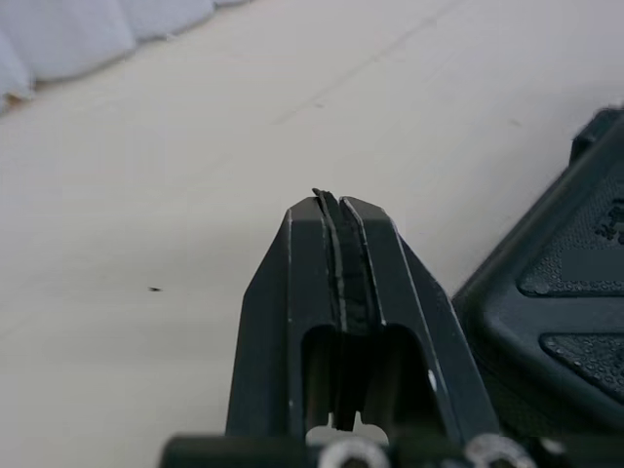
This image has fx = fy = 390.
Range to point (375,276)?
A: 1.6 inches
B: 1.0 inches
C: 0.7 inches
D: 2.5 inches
D: 2.5 inches
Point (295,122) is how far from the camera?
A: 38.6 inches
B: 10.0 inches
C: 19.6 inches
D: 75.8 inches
B: 10.0 inches
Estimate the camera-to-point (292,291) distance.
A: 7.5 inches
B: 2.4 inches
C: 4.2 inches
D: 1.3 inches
B: 2.4 inches
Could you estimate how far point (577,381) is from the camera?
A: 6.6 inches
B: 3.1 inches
B: 3.1 inches
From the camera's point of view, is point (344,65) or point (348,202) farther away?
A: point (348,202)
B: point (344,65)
B: point (344,65)
